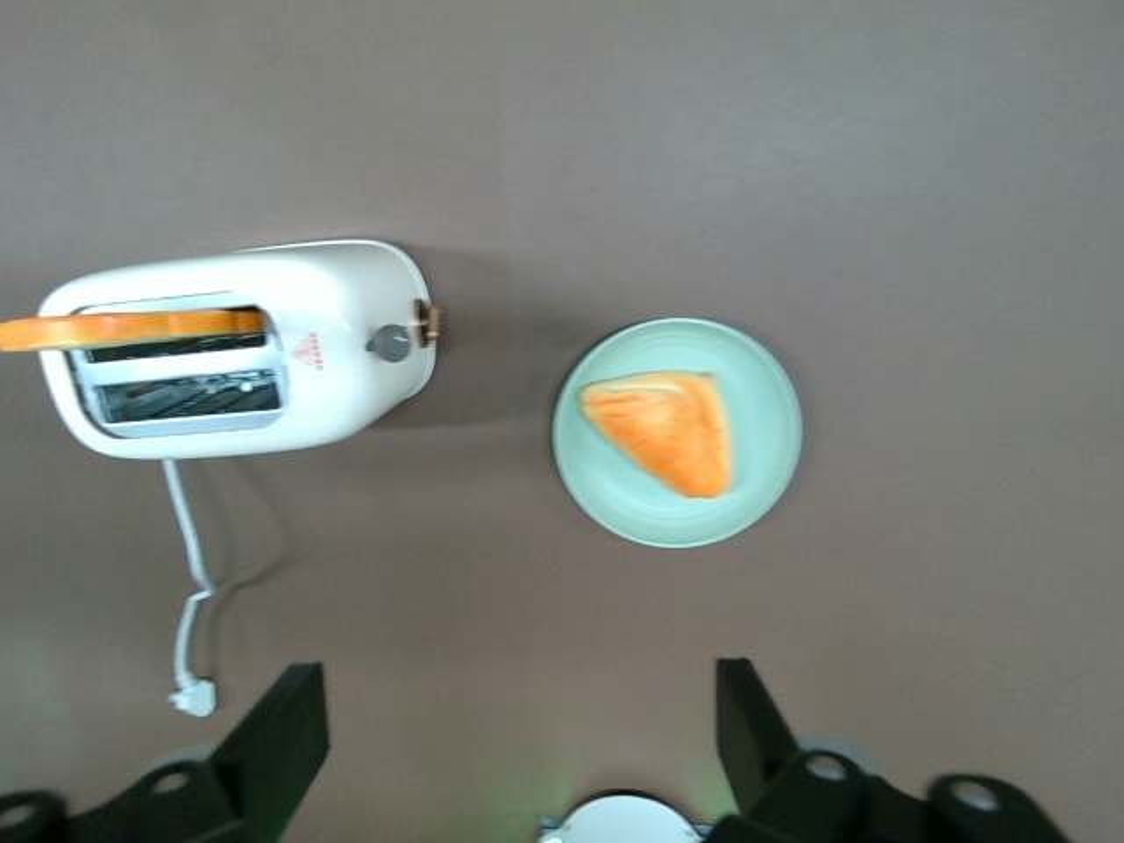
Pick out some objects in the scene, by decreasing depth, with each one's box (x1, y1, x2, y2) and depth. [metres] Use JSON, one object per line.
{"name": "light green plate", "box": [553, 318, 803, 548], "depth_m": 0.563}
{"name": "bread slice", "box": [581, 371, 732, 499], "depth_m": 0.538}
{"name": "white toaster", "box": [40, 241, 439, 458], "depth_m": 0.423}
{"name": "bread slice", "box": [0, 309, 265, 351], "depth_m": 0.358}

